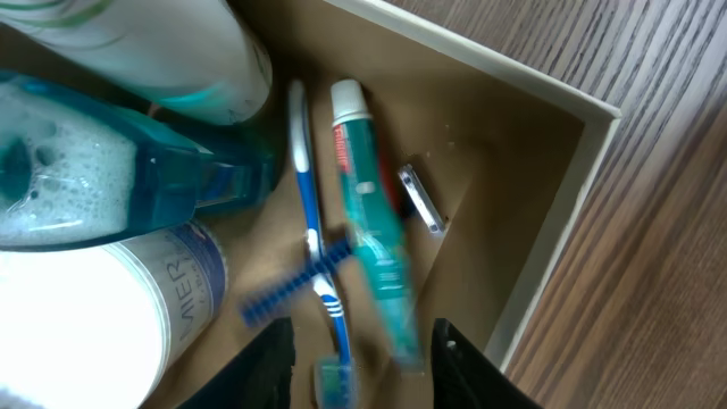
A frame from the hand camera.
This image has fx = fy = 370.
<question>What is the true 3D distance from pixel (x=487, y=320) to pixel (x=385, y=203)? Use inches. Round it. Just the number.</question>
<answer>3</answer>
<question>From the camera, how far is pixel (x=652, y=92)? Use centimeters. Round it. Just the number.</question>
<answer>21</answer>
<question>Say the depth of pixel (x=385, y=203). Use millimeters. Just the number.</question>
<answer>180</answer>
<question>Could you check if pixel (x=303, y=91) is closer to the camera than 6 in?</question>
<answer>no</answer>
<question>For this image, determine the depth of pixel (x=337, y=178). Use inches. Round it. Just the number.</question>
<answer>8</answer>
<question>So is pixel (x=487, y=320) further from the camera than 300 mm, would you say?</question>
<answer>no</answer>
